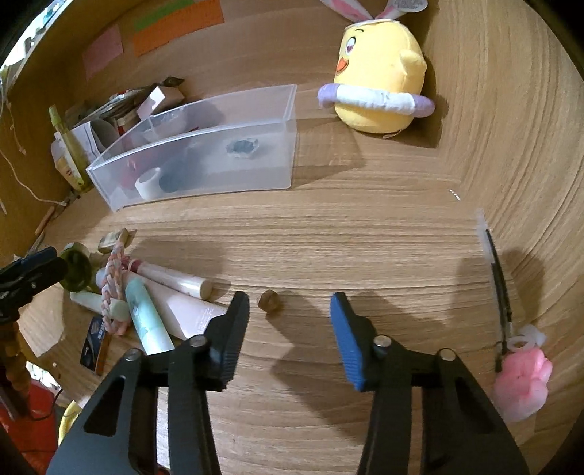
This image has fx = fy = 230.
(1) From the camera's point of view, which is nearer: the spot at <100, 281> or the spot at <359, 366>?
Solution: The spot at <359, 366>.
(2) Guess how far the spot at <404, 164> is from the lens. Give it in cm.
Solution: 22.9 cm.
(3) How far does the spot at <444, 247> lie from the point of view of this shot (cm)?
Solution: 15.0 cm.
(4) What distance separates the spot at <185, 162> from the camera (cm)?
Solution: 19.7 cm.
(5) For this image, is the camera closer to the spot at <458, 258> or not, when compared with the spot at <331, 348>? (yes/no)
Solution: No.
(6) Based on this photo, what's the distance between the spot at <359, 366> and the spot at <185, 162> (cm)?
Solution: 21.8 cm.
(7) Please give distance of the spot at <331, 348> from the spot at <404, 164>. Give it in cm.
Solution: 21.9 cm.
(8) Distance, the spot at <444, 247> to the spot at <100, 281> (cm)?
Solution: 29.3 cm.
